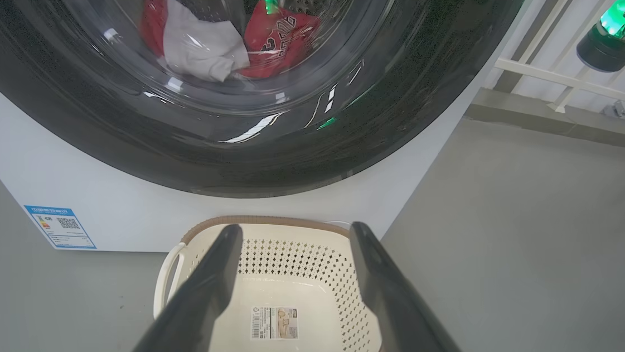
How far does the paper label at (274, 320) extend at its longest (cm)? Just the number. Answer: 8.3
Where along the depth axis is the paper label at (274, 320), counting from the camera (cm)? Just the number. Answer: 48.2
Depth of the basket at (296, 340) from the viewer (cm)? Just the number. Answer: 46.6
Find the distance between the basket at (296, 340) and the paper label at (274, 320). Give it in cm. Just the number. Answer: 5.1
